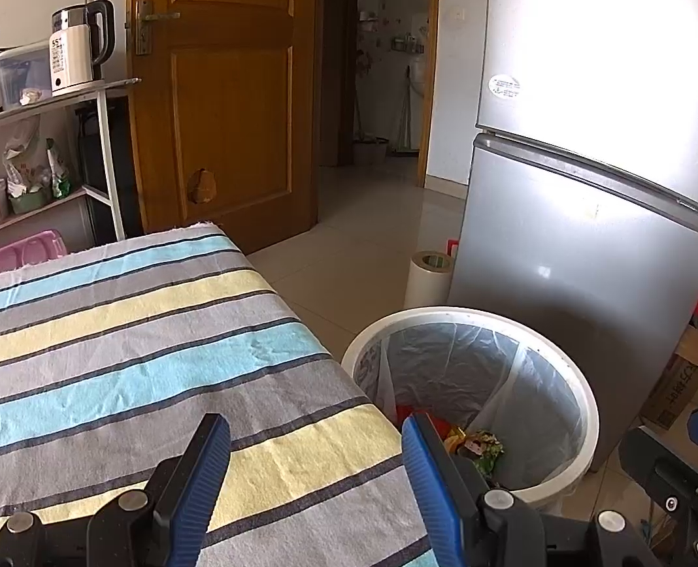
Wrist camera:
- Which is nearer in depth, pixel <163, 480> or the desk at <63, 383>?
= pixel <163, 480>
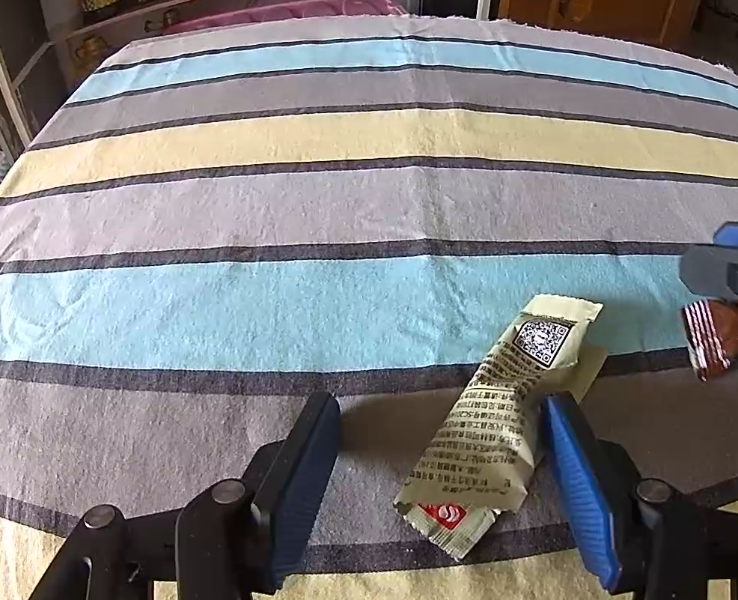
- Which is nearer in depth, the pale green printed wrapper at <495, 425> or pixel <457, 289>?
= pale green printed wrapper at <495, 425>
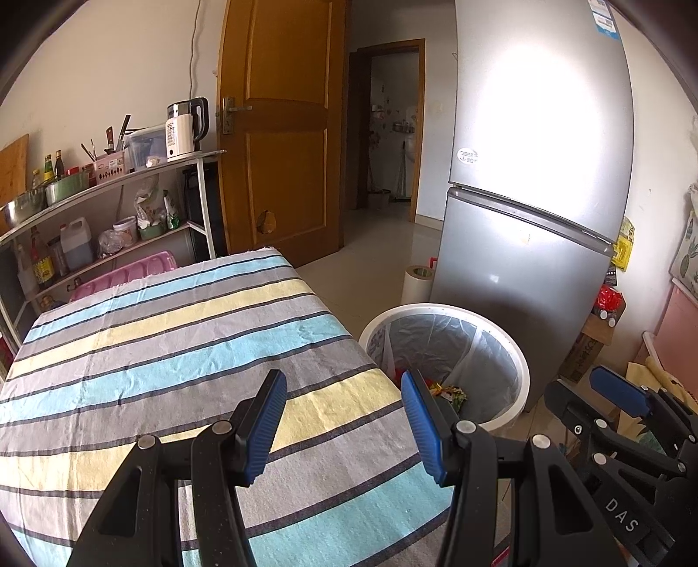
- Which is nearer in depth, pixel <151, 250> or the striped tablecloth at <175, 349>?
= striped tablecloth at <175, 349>
